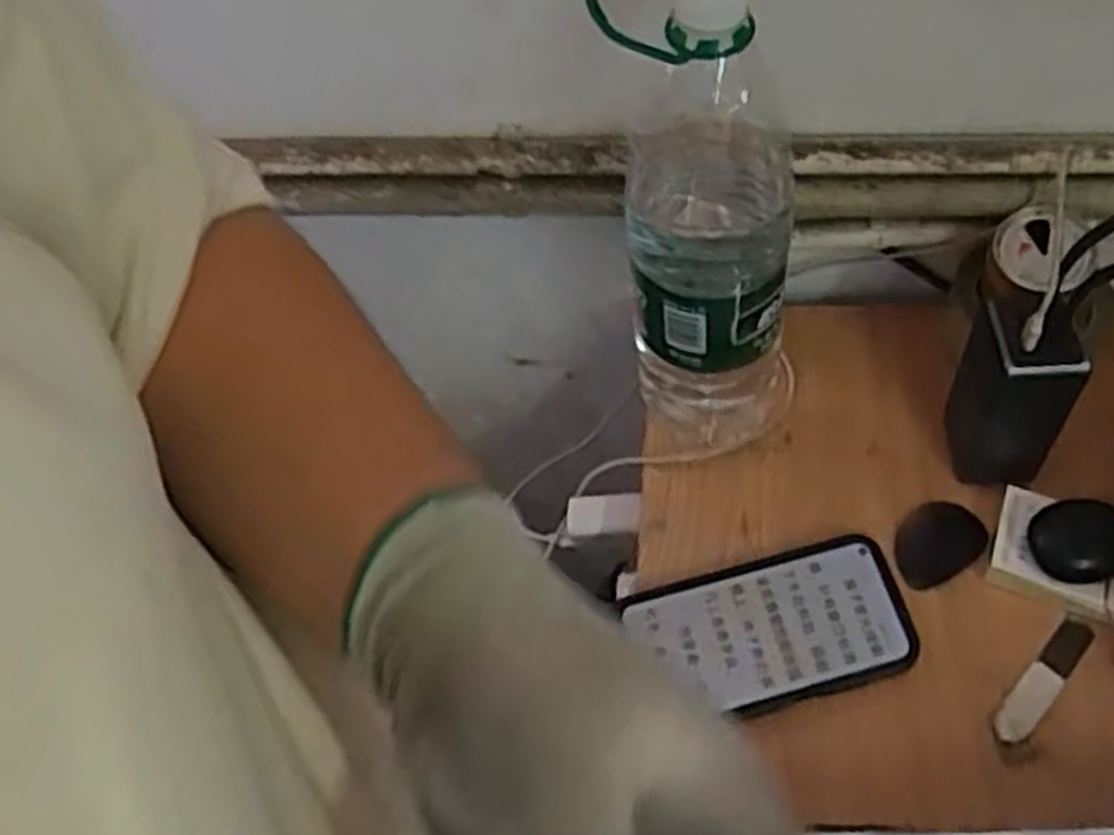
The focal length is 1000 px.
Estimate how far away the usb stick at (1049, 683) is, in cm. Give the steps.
Opposite edges: (1086, 623), (998, 743)
Real size ≈ 8.2 cm
Size in the image = √((1086 − 998)² + (743 − 623)²) = 149 px
Depth = focal length × real size / size in the image = 1000 × 8.2 / 149 = 55.0 cm
